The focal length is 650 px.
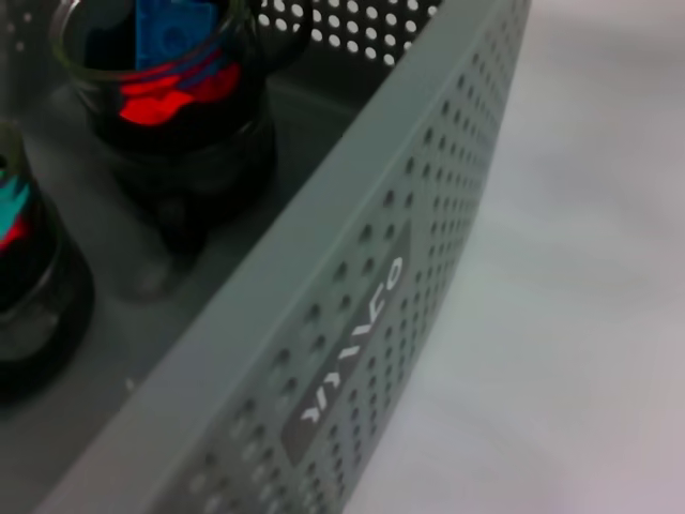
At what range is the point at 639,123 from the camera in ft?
1.079

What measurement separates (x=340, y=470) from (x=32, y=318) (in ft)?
0.393

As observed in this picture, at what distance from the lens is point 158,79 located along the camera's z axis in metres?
0.231

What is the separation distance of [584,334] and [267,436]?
175 millimetres

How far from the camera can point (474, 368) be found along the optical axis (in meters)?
0.247

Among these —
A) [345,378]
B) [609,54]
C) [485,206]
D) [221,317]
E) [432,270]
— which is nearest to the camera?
[221,317]

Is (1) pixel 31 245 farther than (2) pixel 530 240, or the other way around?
(2) pixel 530 240

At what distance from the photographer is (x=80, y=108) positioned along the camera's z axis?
348 mm

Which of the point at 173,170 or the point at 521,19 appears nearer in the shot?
the point at 521,19

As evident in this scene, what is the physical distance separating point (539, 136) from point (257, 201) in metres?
0.144

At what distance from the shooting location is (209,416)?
78 mm

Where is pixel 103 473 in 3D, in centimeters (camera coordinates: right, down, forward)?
(-2.6, 2.4, 7.3)

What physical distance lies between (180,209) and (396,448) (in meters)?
0.122

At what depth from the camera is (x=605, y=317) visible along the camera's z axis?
0.258 m

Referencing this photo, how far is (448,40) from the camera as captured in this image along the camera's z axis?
0.120m

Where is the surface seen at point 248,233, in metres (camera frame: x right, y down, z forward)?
(-0.039, -0.012, 0.291)

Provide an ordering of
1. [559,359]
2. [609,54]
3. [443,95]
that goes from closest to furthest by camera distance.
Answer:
[443,95], [559,359], [609,54]

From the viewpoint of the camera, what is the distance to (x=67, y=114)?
1.135 feet

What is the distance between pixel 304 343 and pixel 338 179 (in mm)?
33

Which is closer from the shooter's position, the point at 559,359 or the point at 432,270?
the point at 432,270

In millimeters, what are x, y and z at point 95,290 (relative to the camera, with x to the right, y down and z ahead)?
(-100, 13, 275)

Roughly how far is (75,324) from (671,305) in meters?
0.231

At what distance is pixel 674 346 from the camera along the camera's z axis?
0.249 meters
